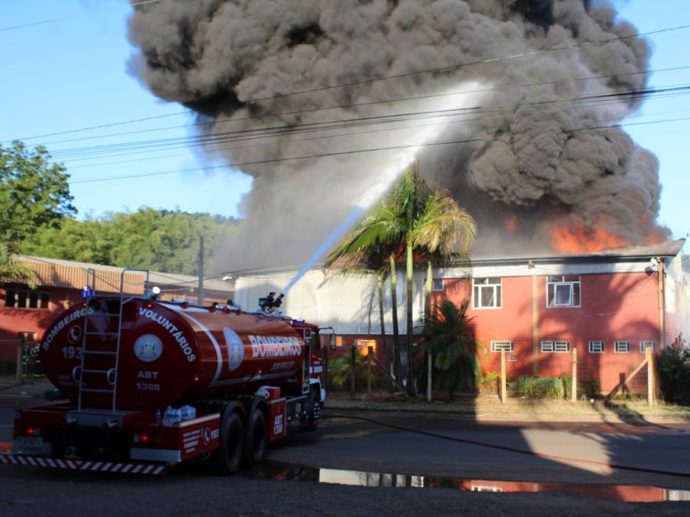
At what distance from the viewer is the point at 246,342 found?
11329mm

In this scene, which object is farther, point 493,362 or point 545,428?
point 493,362

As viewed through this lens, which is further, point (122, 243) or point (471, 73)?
point (122, 243)

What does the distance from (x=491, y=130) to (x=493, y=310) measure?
917 centimetres

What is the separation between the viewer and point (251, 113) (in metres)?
36.1

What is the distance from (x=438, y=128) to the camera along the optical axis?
32.5m

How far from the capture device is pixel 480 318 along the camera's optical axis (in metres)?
27.1

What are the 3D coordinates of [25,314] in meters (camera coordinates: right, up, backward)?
(-15.70, -2.77, -36.00)

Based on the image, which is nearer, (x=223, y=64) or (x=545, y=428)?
(x=545, y=428)

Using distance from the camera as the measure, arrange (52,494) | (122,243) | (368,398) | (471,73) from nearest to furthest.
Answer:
(52,494) → (368,398) → (471,73) → (122,243)

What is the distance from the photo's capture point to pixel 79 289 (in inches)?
1528

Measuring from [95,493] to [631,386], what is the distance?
1894 cm

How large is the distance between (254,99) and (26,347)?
49.8 ft

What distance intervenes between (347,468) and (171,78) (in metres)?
28.7

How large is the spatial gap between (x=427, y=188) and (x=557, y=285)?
690 centimetres

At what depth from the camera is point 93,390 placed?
387 inches

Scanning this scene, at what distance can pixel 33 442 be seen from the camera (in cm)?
969

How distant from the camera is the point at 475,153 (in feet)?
109

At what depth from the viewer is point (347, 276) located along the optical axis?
26.1 meters

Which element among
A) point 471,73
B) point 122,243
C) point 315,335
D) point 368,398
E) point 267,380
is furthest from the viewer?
point 122,243

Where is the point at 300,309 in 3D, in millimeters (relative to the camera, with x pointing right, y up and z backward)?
(-1894, -2162, -30902)

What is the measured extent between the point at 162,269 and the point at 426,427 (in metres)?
51.1

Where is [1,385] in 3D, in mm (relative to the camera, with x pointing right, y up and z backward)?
(-12711, -4699, -27126)
